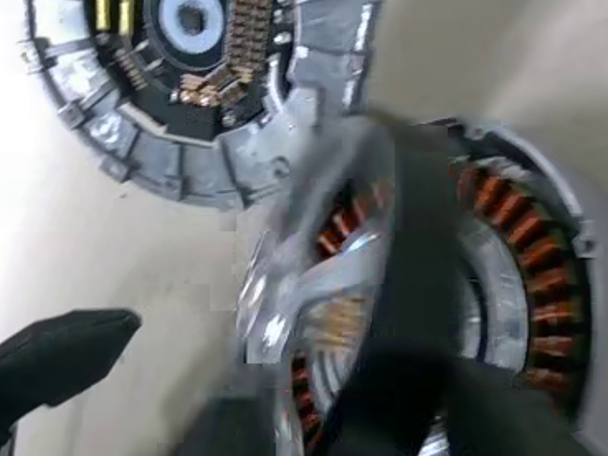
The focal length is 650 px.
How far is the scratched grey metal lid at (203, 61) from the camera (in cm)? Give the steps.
Real span ≈ 7.8 cm
Edge pixels: (25, 61), (369, 61)
Span in the image = 369 - 25 = 344 px
Depth = focal length · real span / span in the image = 650 · 7.8 / 344 = 14.7 cm
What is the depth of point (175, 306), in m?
0.249
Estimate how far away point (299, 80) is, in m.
0.143
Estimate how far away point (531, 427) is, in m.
0.077
